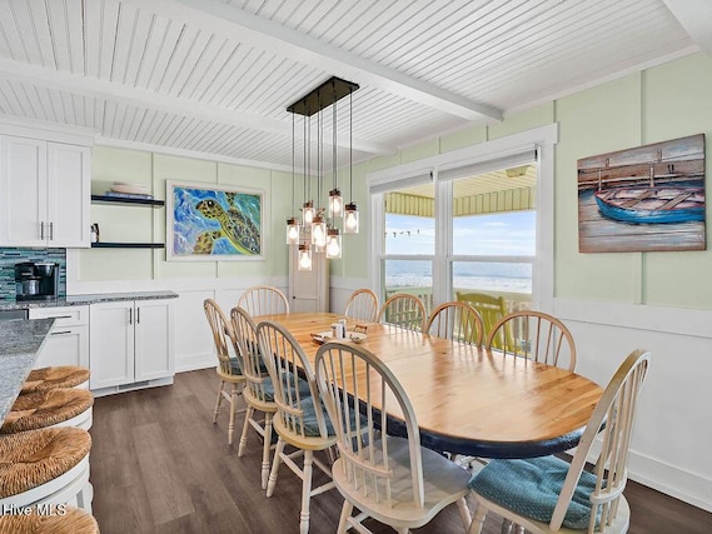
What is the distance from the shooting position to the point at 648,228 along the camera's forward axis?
2.37m

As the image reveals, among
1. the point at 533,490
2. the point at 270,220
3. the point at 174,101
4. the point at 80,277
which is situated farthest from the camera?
the point at 270,220

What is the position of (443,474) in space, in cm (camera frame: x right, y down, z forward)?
(35, 83, 158)

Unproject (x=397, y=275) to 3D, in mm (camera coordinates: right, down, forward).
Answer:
(456, 98, 4406)

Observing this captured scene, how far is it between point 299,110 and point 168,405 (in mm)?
2784

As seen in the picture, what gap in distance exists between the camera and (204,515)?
6.63 feet

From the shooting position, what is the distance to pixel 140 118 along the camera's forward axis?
3.43m

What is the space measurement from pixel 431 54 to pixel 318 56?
0.67 m

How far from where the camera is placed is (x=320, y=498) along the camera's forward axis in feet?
7.16

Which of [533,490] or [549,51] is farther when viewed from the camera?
[549,51]

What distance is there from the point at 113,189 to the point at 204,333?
1.85 meters

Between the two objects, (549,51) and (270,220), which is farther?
(270,220)

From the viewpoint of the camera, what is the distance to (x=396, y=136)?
12.8ft

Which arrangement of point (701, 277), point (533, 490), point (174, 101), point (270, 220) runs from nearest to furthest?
point (533, 490), point (701, 277), point (174, 101), point (270, 220)

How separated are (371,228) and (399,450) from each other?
312 cm

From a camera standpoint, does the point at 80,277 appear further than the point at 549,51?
Yes

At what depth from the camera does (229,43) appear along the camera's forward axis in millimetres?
2206

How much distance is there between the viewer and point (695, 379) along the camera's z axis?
7.34 ft

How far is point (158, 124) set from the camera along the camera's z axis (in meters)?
3.60

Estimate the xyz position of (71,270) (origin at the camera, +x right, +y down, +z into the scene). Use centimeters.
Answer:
(-280, 4, 384)

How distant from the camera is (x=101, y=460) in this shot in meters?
2.53

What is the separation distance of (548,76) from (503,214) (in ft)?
3.52

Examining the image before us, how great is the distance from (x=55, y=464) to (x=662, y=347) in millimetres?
2978
